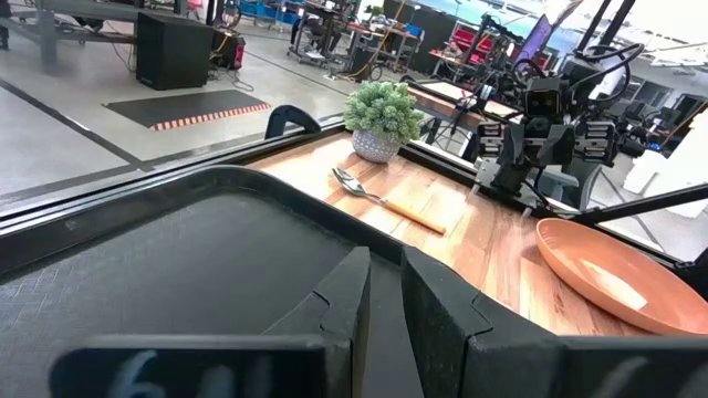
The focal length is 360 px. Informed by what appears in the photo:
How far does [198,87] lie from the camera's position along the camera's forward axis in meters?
3.59

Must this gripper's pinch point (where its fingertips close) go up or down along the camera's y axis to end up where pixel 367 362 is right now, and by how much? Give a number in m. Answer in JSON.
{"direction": "down", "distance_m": 0.111}

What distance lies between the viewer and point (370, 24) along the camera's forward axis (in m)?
4.71

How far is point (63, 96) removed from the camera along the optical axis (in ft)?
8.14

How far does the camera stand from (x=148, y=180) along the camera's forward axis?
0.39 metres

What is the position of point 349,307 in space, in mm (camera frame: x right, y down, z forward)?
(-1, 20, 68)

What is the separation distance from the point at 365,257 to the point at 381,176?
1.823 ft

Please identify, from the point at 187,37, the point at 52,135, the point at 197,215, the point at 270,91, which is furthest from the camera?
the point at 270,91

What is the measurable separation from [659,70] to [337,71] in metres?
3.88

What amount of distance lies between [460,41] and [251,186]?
4405mm

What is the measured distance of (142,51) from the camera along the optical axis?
311.6 cm

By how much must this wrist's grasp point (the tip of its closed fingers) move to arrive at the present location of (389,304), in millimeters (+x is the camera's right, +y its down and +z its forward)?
(23, 84, 248)

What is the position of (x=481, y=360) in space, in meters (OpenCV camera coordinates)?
(0.019, 0.024, 0.055)

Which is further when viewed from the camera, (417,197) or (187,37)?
(187,37)

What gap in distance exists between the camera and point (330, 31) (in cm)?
501.1

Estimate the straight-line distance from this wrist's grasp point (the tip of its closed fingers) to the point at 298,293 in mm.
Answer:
241

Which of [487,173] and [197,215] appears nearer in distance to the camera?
[197,215]

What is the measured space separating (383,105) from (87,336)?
528mm

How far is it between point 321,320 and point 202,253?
0.31 meters

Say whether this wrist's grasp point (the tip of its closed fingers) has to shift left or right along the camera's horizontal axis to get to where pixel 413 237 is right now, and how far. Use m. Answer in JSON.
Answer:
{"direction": "right", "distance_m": 0.067}

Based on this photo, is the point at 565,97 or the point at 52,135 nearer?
the point at 565,97

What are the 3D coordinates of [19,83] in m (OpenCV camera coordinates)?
(-2.312, -0.812, 2.435)

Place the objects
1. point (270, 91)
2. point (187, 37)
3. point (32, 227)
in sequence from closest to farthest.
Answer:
1. point (32, 227)
2. point (187, 37)
3. point (270, 91)

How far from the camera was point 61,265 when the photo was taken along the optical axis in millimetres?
278

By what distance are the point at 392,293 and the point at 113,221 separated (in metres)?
0.28

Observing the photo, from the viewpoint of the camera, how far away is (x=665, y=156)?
431.5cm

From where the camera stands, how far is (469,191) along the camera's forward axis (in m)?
0.72
